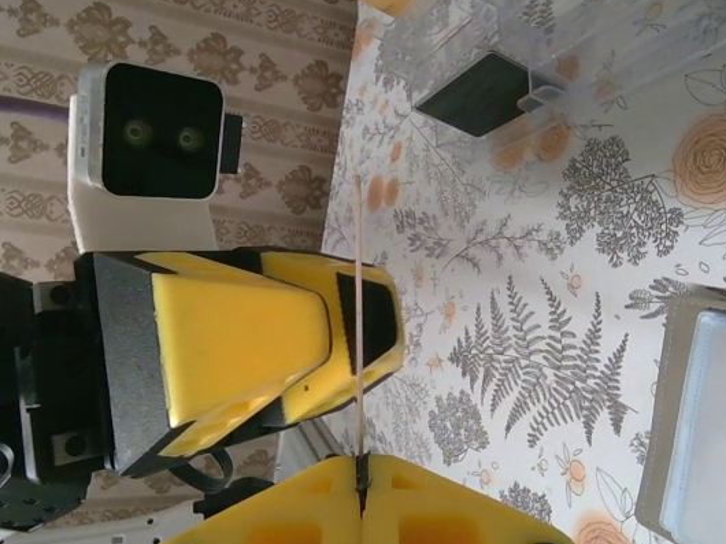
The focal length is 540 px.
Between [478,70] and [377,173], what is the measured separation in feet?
0.829

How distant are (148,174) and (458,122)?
0.821 feet

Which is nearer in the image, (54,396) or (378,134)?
(54,396)

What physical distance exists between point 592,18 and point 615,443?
9.03 inches

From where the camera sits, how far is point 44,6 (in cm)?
59.4

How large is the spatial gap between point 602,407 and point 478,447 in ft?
0.360

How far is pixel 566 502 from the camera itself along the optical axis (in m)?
0.284

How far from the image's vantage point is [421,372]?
1.433 feet

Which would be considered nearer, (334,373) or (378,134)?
(334,373)

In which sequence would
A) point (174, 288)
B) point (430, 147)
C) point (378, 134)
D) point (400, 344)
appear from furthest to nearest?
point (378, 134) → point (430, 147) → point (400, 344) → point (174, 288)

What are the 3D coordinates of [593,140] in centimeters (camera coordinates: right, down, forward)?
(12.6, -7.2, 29.3)

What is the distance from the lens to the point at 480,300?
1.224 ft

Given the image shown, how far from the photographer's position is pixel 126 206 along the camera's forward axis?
7.01 inches

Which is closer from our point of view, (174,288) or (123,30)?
(174,288)

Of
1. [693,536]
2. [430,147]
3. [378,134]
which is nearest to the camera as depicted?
[693,536]

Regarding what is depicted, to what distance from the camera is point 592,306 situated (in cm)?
28.2

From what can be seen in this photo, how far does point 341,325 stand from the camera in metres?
0.148

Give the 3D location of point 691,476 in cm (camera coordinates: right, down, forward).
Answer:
(13.2, 8.2, 21.3)

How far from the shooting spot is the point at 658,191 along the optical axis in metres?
0.253

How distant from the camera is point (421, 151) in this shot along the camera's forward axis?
18.70 inches

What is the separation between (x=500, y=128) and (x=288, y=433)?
538 millimetres

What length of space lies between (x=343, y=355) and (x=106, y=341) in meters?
0.063

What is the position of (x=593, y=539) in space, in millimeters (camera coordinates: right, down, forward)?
(115, 133, 265)
